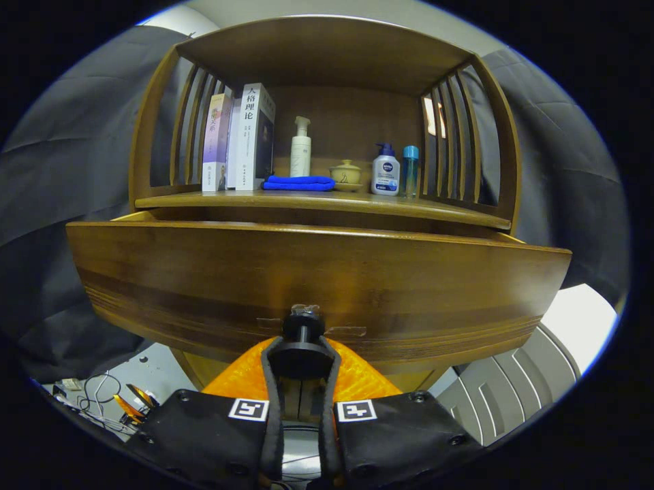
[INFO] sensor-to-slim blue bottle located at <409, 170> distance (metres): 0.472
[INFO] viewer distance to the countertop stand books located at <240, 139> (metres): 0.355
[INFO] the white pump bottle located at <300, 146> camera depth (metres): 0.445
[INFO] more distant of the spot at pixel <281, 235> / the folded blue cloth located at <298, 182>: folded blue cloth located at <298, 182>
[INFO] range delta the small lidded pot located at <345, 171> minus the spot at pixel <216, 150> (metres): 0.122
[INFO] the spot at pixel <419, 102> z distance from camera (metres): 0.478
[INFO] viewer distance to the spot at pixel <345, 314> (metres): 0.153
